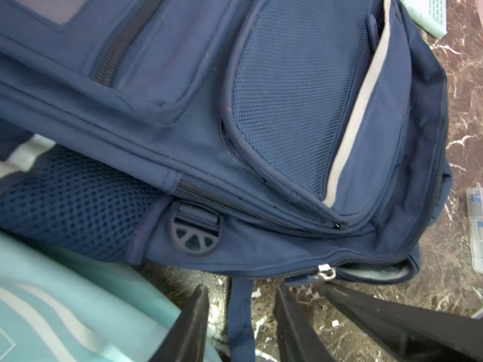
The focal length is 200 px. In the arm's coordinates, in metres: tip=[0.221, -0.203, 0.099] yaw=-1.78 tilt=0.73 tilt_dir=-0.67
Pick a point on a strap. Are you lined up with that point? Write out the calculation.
Strap: pixel (241, 335)
Where the gripper would land if lowered vertically: (226, 280)
Offset right in the image ~ 0.033 m
Offset up in the image ~ -0.059 m
Image right, in the arm's axes = (cos(yaw), sin(yaw)) = (cos(-1.78), sin(-1.78)) = (-0.208, -0.978)
Image up, in the arm's axes = (-sin(yaw), cos(yaw)) = (0.978, -0.208)
Move = offset right * image right + offset up * image up = 0.033 * (-0.208, -0.978) + (-0.059) * (0.978, -0.208) = (-0.065, -0.020) m
Goal = tip + move = (0.221, -0.203) + (-0.065, -0.020) = (0.156, -0.223) m
Distance to move = sqrt((-0.065)**2 + (-0.020)**2) = 0.068 m
Lined up (within 0.02 m)? 0.068 >= 0.02, so no
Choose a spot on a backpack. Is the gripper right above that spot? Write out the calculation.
Backpack: pixel (267, 112)
Where the gripper would land if lowered vertically: (226, 280)
Offset right in the image ~ 0.018 m
Offset up in the image ~ 0.092 m
Image right, in the arm's axes = (cos(yaw), sin(yaw)) = (cos(-1.78), sin(-1.78)) = (-0.208, -0.978)
Image up, in the arm's axes = (-sin(yaw), cos(yaw)) = (0.978, -0.208)
Move = offset right * image right + offset up * image up = 0.018 * (-0.208, -0.978) + 0.092 * (0.978, -0.208) = (0.086, -0.037) m
Goal = tip + move = (0.221, -0.203) + (0.086, -0.037) = (0.307, -0.240) m
Distance to move = sqrt(0.086**2 + (-0.037)**2) = 0.094 m
Lined up (within 0.02 m)? 0.094 >= 0.02, so no
